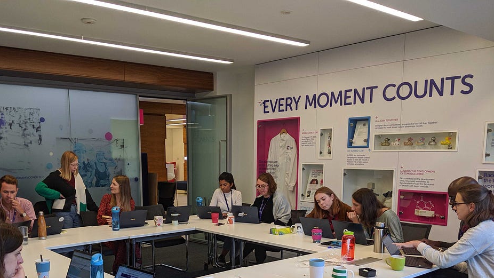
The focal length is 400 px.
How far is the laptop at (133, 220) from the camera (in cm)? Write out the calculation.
Edges: (119, 219), (146, 216)
Real size ≈ 31.2 cm
Size in pixels = √((146 - 119)² + (219 - 216)²) = 27 px
Depth = focal length × real size / size in pixels = 400 × 31.2 / 27 = 462.2 cm
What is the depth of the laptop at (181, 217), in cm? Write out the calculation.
Edges: (165, 214), (191, 214)
Real size ≈ 31.0 cm
Size in pixels = 191 - 165 = 26 px
Depth = focal length × real size / size in pixels = 400 × 31.0 / 26 = 476.9 cm
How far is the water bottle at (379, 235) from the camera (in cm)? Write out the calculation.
Edges: (380, 222), (378, 253)
Real size ≈ 26.6 cm
Size in pixels = √((380 - 378)² + (253 - 222)²) = 31 px
Depth = focal length × real size / size in pixels = 400 × 26.6 / 31 = 343.2 cm
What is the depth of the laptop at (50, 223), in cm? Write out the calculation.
Edges: (31, 229), (63, 225)
Real size ≈ 33.3 cm
Size in pixels = √((63 - 31)² + (229 - 225)²) = 32 px
Depth = focal length × real size / size in pixels = 400 × 33.3 / 32 = 416.2 cm
